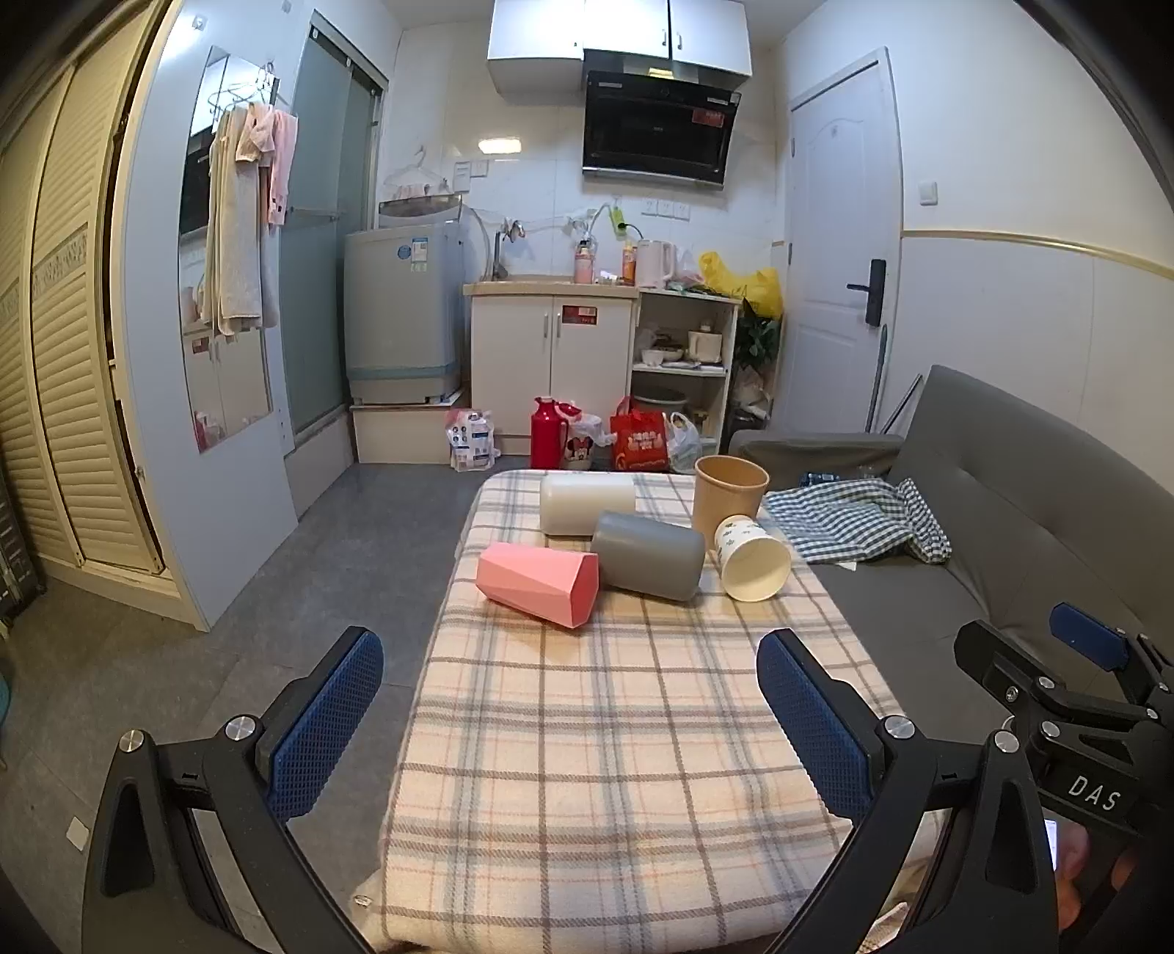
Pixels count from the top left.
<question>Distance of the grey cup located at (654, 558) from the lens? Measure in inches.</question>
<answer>The range from the camera to the grey cup located at (654, 558) is 15.7in.</answer>
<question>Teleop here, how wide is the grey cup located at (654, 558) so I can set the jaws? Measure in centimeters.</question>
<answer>From the image, the width of the grey cup located at (654, 558) is estimated at 6.8cm.</answer>
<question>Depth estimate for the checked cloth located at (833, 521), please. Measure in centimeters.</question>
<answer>The distance from the camera to the checked cloth located at (833, 521) is 92.8cm.</answer>
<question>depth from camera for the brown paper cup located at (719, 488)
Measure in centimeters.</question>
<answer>The camera is separated from the brown paper cup located at (719, 488) by 47.3cm.</answer>
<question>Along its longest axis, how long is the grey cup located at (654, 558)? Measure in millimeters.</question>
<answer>Physically, the grey cup located at (654, 558) is about 101mm in length.</answer>
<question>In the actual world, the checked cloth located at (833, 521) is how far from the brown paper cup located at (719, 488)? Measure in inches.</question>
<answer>Straight-line distance, the checked cloth located at (833, 521) to the brown paper cup located at (719, 488): 25.4in.</answer>
